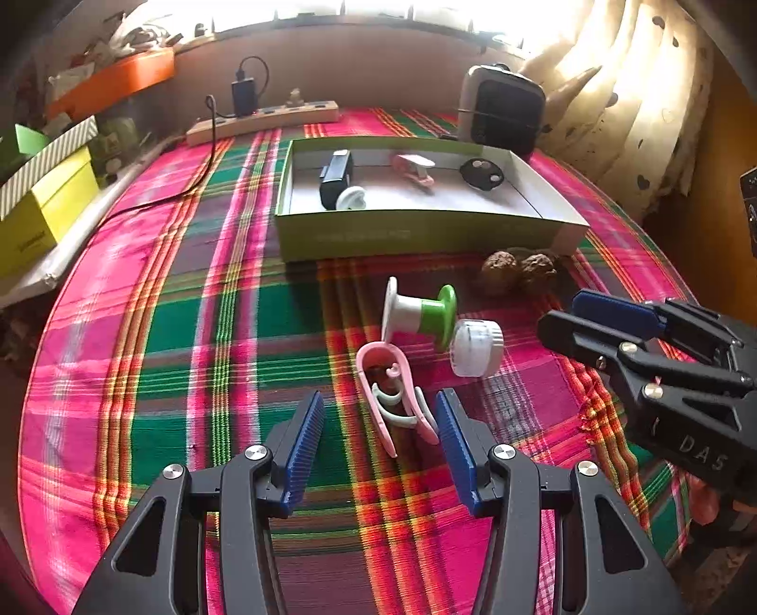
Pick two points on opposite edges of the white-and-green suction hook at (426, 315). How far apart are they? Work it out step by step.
True size ≈ 3.2 cm
Edges: (383, 309), (455, 320)
Apparent size = sqrt((455 - 383)^2 + (320 - 309)^2) = 73 px
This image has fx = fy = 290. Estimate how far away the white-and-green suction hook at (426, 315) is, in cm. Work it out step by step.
Distance from the camera = focal length * true size / apparent size = 290 * 3.2 / 73 = 12.7 cm
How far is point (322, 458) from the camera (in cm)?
11.2
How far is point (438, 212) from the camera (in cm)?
16.1
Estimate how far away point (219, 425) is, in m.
0.12
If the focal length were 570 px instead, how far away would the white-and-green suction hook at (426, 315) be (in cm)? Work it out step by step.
Distance from the camera = focal length * true size / apparent size = 570 * 3.2 / 73 = 25.0 cm
